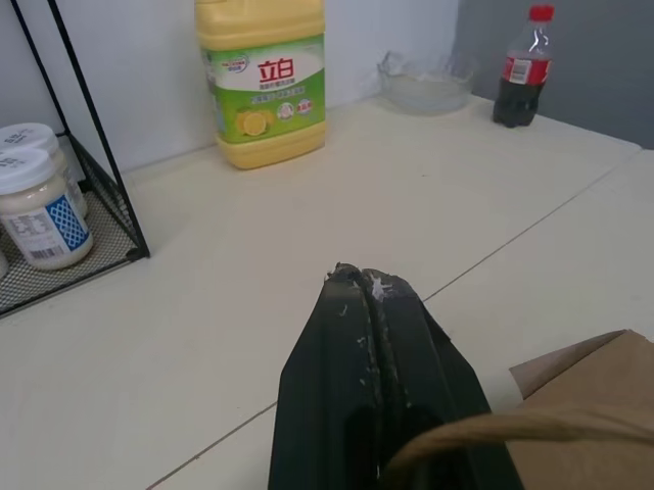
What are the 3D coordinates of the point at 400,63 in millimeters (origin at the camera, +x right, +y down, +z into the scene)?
(133, -324, 713)

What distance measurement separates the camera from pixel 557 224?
0.409 m

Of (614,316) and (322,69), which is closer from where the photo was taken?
(614,316)

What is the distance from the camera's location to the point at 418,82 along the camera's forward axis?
1.978 feet

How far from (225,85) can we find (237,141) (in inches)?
2.65

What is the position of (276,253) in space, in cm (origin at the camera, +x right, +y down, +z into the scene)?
(-4.7, 0.8, 38.8)

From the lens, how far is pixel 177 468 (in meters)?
0.237

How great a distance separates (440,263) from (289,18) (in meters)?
0.306

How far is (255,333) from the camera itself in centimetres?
31.4

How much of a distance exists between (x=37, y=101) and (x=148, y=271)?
235mm

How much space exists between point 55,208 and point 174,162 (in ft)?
0.701

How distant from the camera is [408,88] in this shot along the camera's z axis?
0.617 metres

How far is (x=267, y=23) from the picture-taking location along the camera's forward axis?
0.423 metres

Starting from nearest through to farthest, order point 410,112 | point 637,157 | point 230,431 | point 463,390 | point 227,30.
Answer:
point 463,390, point 230,431, point 227,30, point 637,157, point 410,112

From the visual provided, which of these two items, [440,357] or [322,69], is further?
[322,69]

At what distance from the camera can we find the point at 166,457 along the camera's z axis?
24.1 centimetres

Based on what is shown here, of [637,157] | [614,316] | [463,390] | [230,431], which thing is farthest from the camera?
[637,157]

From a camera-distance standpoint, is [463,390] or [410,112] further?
[410,112]

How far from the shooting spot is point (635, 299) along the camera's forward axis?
0.325 meters

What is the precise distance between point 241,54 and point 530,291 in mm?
367

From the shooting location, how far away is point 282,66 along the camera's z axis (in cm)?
45.0

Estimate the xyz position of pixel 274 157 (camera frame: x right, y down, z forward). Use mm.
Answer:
(-65, -112, 514)
